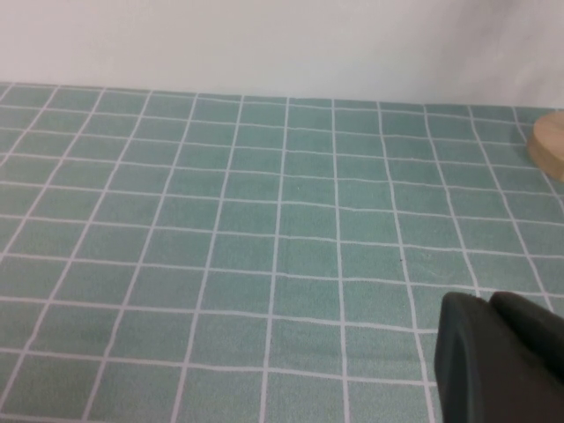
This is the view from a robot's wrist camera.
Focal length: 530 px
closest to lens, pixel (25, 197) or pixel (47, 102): pixel (25, 197)
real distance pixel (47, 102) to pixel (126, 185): 17.9 cm
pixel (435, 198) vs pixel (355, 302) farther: pixel (435, 198)
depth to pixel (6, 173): 47.6 cm
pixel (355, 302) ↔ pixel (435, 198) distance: 15.0 cm
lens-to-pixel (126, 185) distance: 47.1 cm
